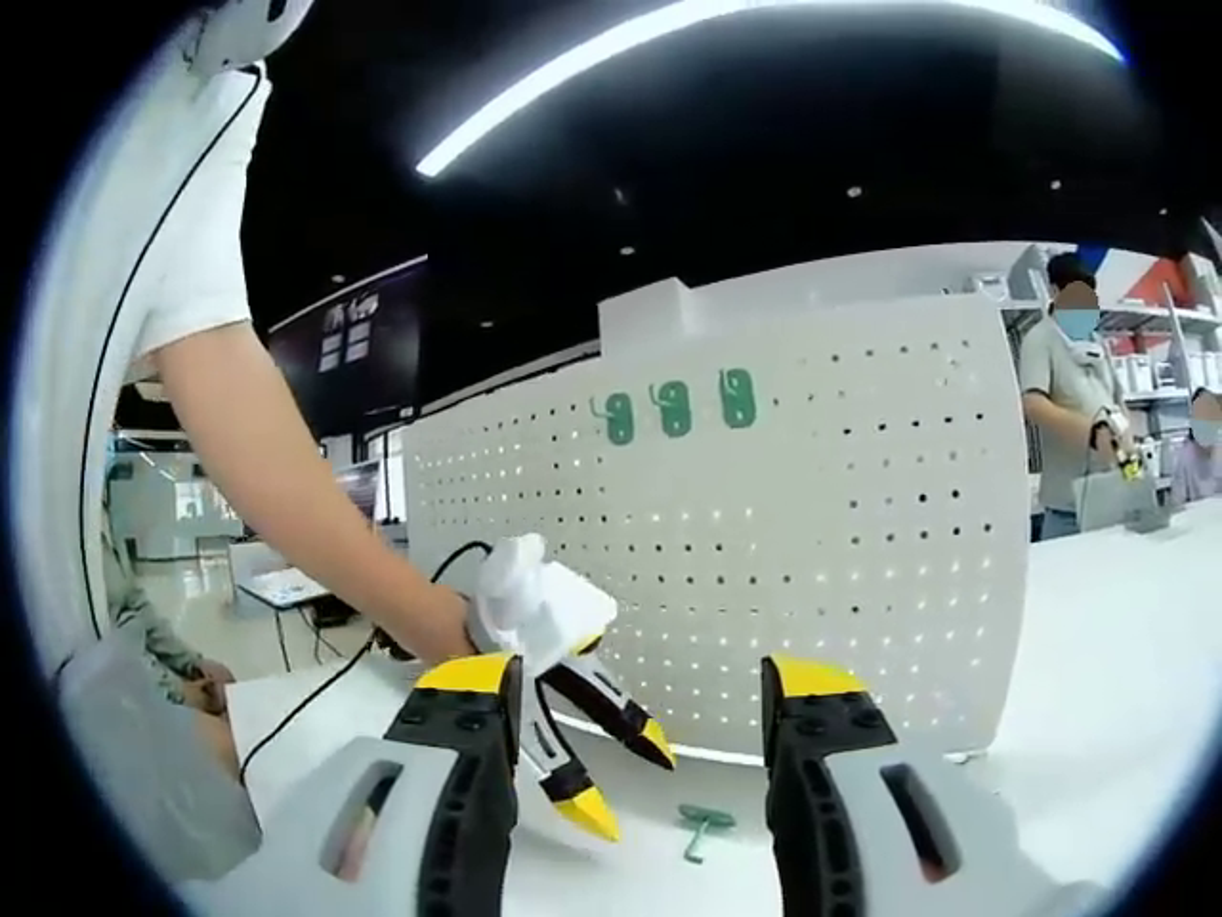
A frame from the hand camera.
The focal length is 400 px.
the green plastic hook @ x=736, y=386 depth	29.3 centimeters.
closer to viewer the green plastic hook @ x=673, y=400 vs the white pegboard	The white pegboard.
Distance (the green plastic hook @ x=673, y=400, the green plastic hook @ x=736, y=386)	5.3 centimeters.
